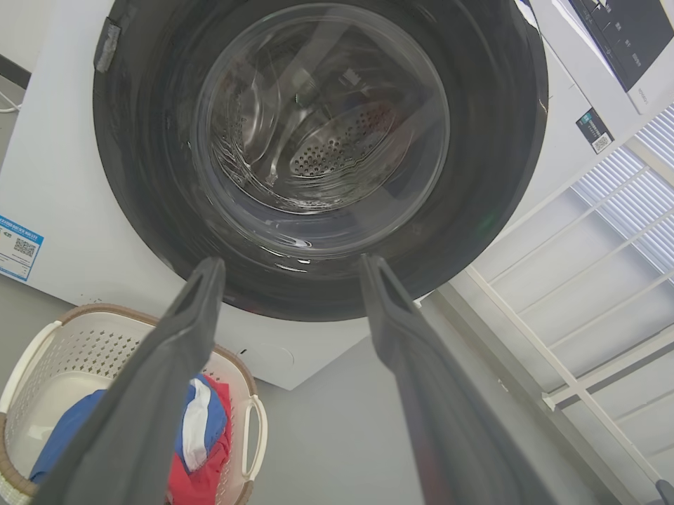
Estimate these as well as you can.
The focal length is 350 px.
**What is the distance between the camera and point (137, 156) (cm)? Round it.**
36cm or so.

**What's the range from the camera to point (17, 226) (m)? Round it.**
It's 0.43m away.

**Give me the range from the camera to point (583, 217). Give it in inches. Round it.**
Estimated at 69in.

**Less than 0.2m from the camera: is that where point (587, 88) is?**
No.

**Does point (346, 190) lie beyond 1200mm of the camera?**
No.

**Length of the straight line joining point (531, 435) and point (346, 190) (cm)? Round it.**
About 163cm apart.

